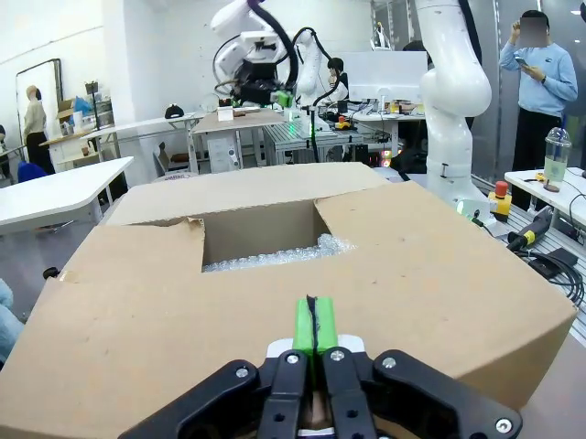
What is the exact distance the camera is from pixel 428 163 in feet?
2.43

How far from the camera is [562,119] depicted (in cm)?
159.1

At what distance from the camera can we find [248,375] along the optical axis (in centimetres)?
9.5

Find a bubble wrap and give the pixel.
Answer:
(274, 257)

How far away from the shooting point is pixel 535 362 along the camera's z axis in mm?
153

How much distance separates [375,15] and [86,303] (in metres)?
5.79

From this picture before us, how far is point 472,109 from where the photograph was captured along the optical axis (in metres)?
0.58

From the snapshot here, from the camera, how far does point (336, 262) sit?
0.750ft

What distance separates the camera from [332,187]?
1.230 feet

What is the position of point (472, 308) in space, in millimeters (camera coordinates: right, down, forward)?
(106, 50, 169)

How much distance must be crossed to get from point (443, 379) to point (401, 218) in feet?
0.70

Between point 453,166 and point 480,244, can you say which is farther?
point 453,166

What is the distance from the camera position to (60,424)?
10.7 cm

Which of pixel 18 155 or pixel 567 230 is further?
pixel 18 155

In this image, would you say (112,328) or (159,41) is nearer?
(112,328)

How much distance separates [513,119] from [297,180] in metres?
3.50

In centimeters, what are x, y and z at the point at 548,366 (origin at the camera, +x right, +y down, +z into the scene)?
(17.9, 9.9, 16.3)

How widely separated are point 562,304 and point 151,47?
4.39 meters
